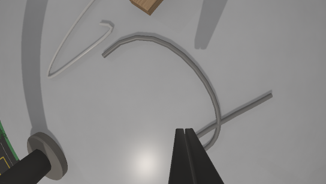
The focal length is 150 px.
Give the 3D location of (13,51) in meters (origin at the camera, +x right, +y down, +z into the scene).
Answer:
(-0.281, -0.070, 0.180)

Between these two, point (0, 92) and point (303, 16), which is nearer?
point (303, 16)

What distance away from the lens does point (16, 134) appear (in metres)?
0.213

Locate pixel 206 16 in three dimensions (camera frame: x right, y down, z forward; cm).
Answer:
(4.9, -8.6, 15.5)

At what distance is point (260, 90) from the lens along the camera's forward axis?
0.165 m

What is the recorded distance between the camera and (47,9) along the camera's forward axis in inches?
6.44

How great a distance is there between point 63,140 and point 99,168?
0.071 meters

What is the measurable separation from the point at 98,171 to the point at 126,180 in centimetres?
4.6

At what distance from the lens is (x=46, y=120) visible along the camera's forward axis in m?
0.195

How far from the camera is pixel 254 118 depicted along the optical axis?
0.172 m

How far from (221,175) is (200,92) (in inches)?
5.16

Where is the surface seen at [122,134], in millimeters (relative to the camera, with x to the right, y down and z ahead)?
(-52, 54, 187)

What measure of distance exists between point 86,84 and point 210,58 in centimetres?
15.4

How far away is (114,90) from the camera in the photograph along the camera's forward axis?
0.177 m

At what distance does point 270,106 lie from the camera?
0.551 ft

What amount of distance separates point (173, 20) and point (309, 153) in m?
0.331

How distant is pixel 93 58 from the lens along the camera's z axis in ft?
0.565

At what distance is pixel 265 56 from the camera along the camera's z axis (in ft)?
0.516

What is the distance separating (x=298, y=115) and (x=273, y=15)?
0.154m
